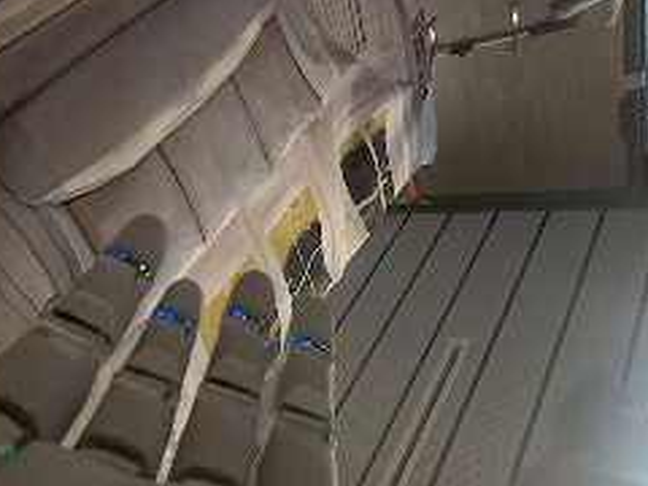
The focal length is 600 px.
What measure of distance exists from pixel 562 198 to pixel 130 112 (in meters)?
2.127

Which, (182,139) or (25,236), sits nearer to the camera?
(25,236)

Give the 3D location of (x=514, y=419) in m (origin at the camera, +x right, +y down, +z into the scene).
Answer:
(0.543, 0.474, 1.693)

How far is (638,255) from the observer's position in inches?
83.91

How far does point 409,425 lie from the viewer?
1.769 metres

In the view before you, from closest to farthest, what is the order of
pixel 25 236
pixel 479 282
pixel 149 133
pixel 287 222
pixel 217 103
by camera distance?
pixel 25 236 → pixel 149 133 → pixel 217 103 → pixel 287 222 → pixel 479 282

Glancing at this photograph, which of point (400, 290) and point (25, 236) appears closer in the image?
point (25, 236)

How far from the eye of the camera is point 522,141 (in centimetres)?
247.8

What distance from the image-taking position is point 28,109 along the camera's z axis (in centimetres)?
65.4

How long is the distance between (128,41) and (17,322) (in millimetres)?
349

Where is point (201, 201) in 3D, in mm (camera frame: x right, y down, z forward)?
(-172, -49, 843)

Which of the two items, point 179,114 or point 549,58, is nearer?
point 179,114

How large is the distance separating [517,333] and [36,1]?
1673mm

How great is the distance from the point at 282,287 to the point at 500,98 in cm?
169.2

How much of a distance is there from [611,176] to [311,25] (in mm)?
1738

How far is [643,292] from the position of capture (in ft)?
6.476

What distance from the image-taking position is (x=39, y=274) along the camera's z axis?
2.085ft

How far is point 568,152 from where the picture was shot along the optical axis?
2436mm

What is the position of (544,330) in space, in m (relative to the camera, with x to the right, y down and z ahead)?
(0.704, 0.270, 1.945)

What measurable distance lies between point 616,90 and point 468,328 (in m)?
0.951

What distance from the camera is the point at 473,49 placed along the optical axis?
2.196m

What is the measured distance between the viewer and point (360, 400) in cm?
189.9

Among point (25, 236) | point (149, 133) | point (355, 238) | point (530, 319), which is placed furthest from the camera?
point (530, 319)
